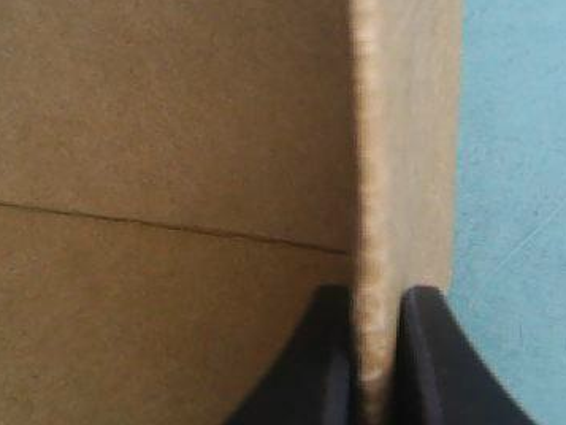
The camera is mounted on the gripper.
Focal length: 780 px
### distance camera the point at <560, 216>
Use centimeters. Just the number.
37.2

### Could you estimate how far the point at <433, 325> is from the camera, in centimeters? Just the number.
10.4

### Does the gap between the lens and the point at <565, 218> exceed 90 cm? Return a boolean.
false

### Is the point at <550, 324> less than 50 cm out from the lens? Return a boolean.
true

